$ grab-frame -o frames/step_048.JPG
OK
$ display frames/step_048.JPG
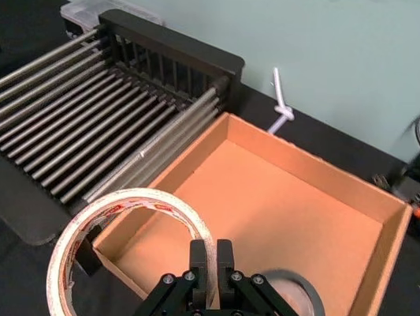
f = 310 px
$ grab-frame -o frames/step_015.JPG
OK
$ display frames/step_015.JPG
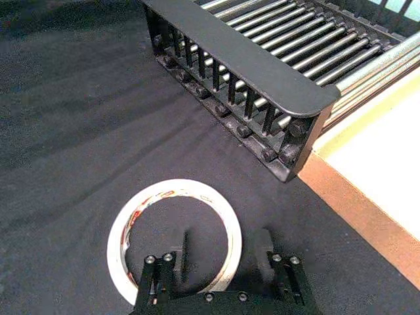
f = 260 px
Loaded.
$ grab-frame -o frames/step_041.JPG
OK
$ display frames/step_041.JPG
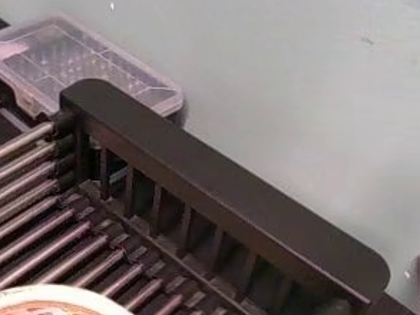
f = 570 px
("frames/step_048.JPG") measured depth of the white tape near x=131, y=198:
19.1 centimetres.
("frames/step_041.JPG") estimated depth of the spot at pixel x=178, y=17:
41.0 centimetres.
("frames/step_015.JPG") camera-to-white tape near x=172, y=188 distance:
20.2 centimetres.
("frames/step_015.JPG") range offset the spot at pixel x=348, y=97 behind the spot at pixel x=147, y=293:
3.5 centimetres.
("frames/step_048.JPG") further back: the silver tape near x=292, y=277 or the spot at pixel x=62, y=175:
The spot at pixel x=62, y=175.
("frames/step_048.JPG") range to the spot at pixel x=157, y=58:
41.5 centimetres.
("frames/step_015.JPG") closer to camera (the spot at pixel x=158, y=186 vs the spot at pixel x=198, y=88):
The spot at pixel x=158, y=186.
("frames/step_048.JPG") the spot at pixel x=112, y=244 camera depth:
26.5 centimetres.
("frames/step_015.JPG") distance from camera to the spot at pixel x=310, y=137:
15.9 centimetres.
